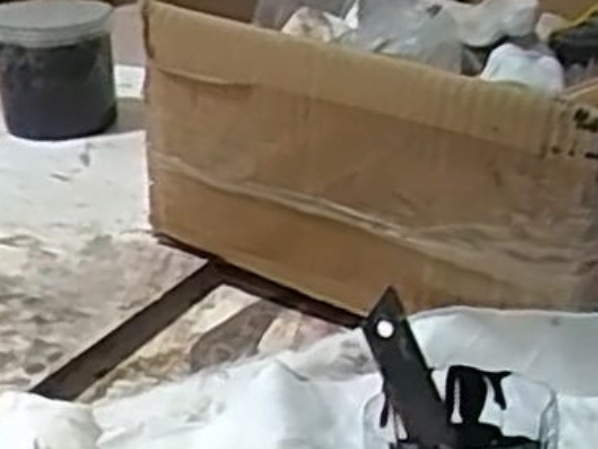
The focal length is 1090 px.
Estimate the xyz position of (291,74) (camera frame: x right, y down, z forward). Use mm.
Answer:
(-3, -65, 476)

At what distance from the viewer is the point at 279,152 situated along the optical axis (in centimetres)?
49.5

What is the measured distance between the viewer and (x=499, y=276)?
1.462 ft

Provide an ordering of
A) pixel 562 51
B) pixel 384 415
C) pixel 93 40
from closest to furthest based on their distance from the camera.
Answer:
pixel 384 415
pixel 562 51
pixel 93 40

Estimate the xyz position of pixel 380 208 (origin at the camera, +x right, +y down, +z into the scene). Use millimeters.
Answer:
(35, -7, 473)

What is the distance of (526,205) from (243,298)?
0.173m

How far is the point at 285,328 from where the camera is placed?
0.521 m

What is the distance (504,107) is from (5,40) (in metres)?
0.424

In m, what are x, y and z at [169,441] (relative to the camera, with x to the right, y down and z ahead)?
(-0.050, 0.084, 0.420)

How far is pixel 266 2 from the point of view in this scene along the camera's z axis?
1.991ft

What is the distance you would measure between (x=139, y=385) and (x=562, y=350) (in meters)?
0.179

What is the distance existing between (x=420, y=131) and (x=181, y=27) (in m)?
0.132

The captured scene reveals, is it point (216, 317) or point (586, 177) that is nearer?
point (586, 177)

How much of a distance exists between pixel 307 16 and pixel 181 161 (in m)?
0.098

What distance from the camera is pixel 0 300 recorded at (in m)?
0.521

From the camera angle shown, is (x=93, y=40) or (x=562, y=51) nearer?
(x=562, y=51)

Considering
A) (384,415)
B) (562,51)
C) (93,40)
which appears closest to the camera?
(384,415)

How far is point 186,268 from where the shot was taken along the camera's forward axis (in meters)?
0.550

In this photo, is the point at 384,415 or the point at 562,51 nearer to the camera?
the point at 384,415

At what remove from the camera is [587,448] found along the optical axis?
0.379m

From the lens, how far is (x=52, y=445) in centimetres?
39.4

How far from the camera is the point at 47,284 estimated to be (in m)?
0.536

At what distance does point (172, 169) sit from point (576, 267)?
0.711 feet
